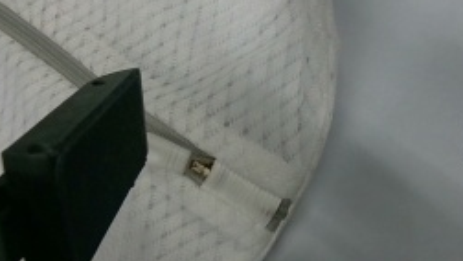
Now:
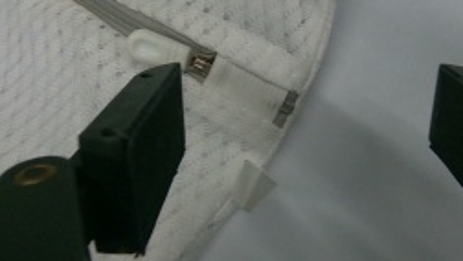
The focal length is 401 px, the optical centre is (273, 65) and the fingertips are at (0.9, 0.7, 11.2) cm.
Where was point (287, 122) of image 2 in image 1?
[280, 225]
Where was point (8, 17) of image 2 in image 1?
[14, 99]
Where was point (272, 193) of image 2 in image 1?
out of view
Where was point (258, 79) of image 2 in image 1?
[253, 186]
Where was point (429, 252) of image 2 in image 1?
out of view
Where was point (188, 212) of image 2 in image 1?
out of view
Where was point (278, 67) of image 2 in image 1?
[274, 175]
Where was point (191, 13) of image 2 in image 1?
[193, 118]
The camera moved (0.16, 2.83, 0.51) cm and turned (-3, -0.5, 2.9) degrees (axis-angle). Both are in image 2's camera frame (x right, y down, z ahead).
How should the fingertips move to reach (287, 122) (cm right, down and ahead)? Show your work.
Match in image 1: (280, 225)
Lens distortion: small
Without the rotation = (280, 225) rotated by (3, 0.5, -2.9) degrees = (291, 201)
Disparity in y = 201 - 122 = 79 px
Pixels from centre = 201 - 65 = 136 px
Depth = (focal length * move down - pixels from centre * move ahead) / disparity = (401 * 2.83 - 136 * 0.51) / 79 = (1134.83 - 69.36) / 79 = 1065.47 / 79 = 13.5 cm
Right of the camera = (x - centre x) * depth / focal length = (287 - 273) * 13.5 / 401 = 0.5 cm
Down from the camera = (y - centre y) * depth / focal length = (122 - 65) * 13.5 / 401 = 1.9 cm
From the fingertips = (right, down, depth) - fingertips = (0.5, 1.9, 13.5) - (0.9, 0.7, 11.2) = (-0.4, 1.2, 2.3) cm
Between the fingers? no
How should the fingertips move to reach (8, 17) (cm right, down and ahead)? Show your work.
Match in image 1: (14, 99)
Lens distortion: small
Without the rotation = (14, 99) rotated by (3, 0.5, -2.9) degrees = (21, 91)
Disparity in y = 91 - 17 = 74 px
Pixels from centre = 91 - 65 = 26 px
Depth = (focal length * move down - pixels from centre * move ahead) / disparity = (401 * 2.83 - 26 * 0.51) / 74 = (1134.83 - 13.26) / 74 = 1121.57 / 74 = 15.2 cm
Right of the camera = (x - centre x) * depth / focal length = (8 - 273) * 15.2 / 401 = -10.0 cm
Down from the camera = (y - centre y) * depth / focal length = (17 - 65) * 15.2 / 401 = -1.8 cm
From the fingertips = (right, down, depth) - fingertips = (-10.0, -1.8, 15.2) - (0.9, 0.7, 11.2) = (-10.9, -2.5, 4.0) cm
Between the fingers? no
